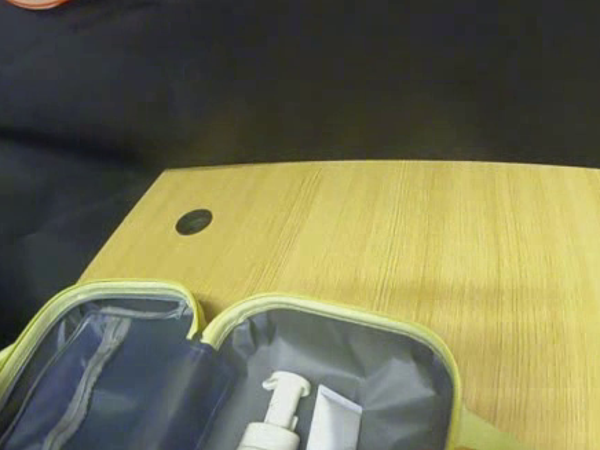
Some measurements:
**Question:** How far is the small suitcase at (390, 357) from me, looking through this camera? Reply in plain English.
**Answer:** About 32.6 centimeters from the camera.

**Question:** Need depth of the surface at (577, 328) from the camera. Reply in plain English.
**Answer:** Somewhere near 34.1 centimeters.

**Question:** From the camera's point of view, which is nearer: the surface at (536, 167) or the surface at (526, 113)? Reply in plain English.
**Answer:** The surface at (526, 113) is nearer the lens.

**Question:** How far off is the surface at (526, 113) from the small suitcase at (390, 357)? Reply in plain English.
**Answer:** Looks like 34.6 centimeters.

